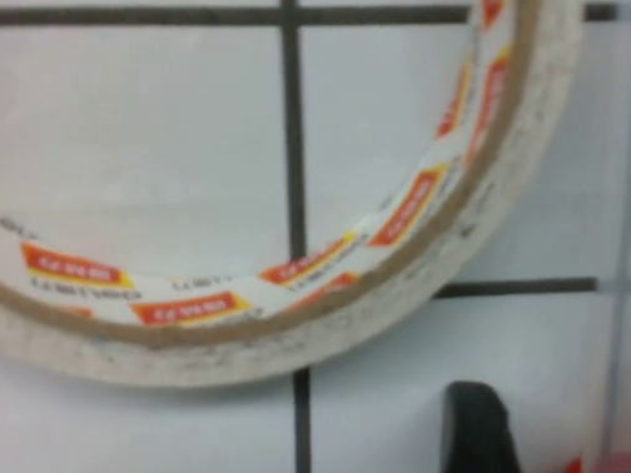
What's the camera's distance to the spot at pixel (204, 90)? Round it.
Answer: 4 inches
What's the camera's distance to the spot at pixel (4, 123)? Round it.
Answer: 4 inches
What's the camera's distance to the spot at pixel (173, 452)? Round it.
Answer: 5 inches
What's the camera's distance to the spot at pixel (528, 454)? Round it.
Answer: 5 inches
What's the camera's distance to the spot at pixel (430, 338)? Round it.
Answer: 4 inches
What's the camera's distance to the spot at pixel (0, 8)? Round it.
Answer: 4 inches
